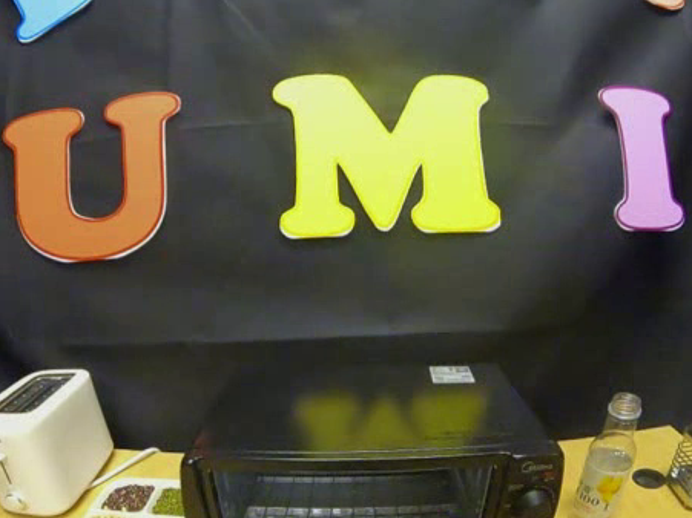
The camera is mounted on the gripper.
> Tell me the distance from the viewpoint to the point at (92, 272). Use metres. Number only.
0.667
> Tell me the distance from the camera to the point at (140, 429). Use metres. Number only.
0.684
> Can you measure the point at (553, 57) to the point at (201, 235)? Use metres. Number only.
0.649
> When you look at this picture and think about how far things are from the camera, which would you say is nearer, the point at (108, 488) or the point at (106, 2)?
point at (108, 488)
> What's the range from the camera to the point at (201, 235)? Use metres. Number only.
0.687
> What is the true 3D distance from the point at (106, 2) to the point at (108, 488)? Use metres. Number only.
0.839
